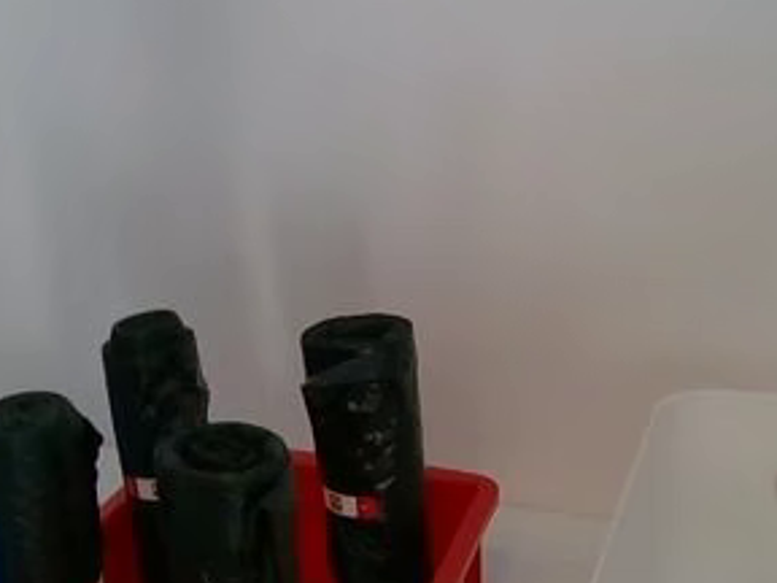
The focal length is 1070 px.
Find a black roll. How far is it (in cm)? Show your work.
Location: (360, 360)
Endpoints: (327, 493), (421, 486)
Apparent size = √((421 − 327)² + (493 − 486)²) = 94 px
True size ≈ 4.0 cm
Distance = focal length × true size ÷ apparent size = 1070 × 4.0 ÷ 94 = 45.5 cm
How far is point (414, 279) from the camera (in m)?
0.593
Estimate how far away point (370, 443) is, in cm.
43.9
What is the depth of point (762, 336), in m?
0.549
